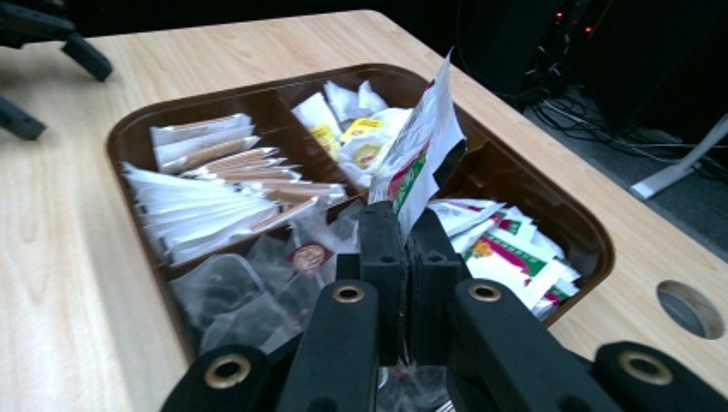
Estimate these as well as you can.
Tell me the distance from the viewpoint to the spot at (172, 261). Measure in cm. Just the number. 19.1
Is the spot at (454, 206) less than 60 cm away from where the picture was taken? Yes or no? yes
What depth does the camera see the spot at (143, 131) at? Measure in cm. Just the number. 25.0
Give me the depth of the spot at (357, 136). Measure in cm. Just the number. 27.7
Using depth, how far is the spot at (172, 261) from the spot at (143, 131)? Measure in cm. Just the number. 11.0
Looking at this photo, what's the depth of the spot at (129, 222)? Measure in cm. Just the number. 26.3
